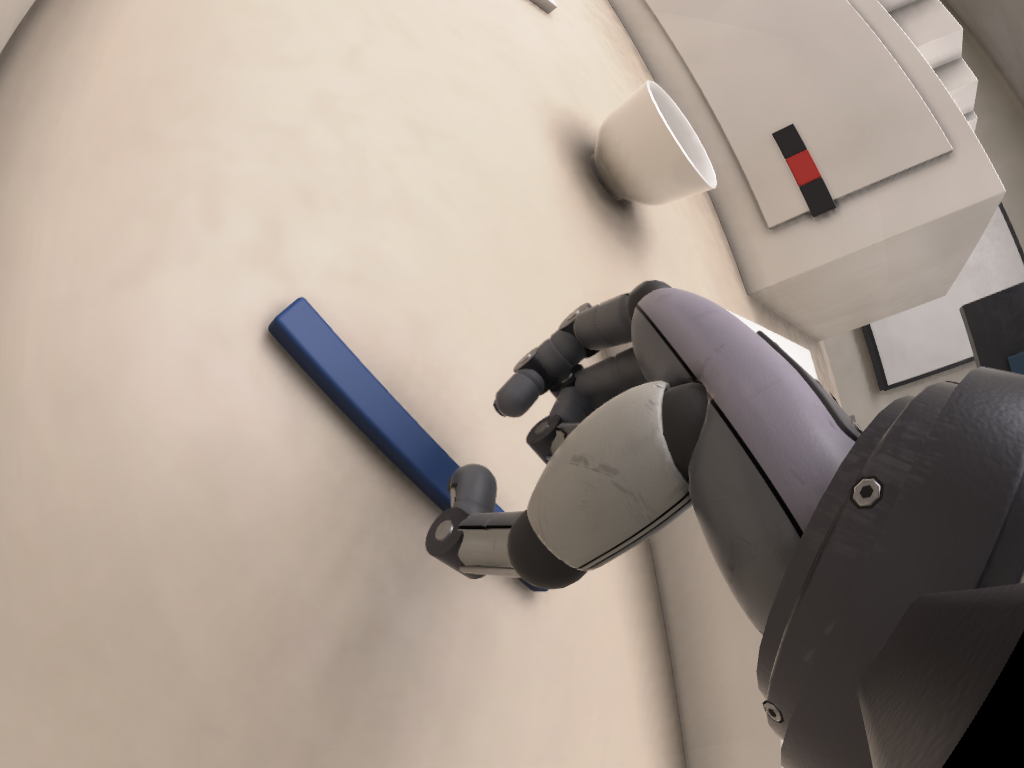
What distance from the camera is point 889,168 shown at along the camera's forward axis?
48.2 centimetres

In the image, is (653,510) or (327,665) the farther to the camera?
(327,665)

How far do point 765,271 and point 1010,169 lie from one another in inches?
143.42

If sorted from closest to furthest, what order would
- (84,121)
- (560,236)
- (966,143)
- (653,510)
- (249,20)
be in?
(653,510) → (84,121) → (249,20) → (560,236) → (966,143)

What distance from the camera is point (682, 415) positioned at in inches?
3.03

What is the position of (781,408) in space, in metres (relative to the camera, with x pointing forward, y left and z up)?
(0.065, -0.040, -0.004)

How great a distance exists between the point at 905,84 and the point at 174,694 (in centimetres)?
90.7

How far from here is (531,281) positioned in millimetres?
262

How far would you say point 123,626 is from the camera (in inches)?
3.48

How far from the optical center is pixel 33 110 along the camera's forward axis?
9.0 centimetres

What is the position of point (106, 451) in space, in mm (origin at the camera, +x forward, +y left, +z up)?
(100, 111, -18)

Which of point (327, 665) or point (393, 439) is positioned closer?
point (327, 665)

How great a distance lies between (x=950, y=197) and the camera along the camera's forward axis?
429 mm

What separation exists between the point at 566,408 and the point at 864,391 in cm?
364.9

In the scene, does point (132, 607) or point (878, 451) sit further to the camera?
point (132, 607)

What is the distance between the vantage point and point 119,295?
111 mm

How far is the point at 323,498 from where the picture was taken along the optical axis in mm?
146

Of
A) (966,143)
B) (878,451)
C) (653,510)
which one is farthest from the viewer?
(966,143)

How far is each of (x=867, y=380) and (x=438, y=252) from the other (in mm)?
3631

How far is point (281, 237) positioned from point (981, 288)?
3.83 m

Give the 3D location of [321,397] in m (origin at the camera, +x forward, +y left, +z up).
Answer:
(0.156, 0.064, -0.005)

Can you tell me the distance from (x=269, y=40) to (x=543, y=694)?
1.078 feet

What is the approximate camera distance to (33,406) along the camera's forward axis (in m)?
0.09
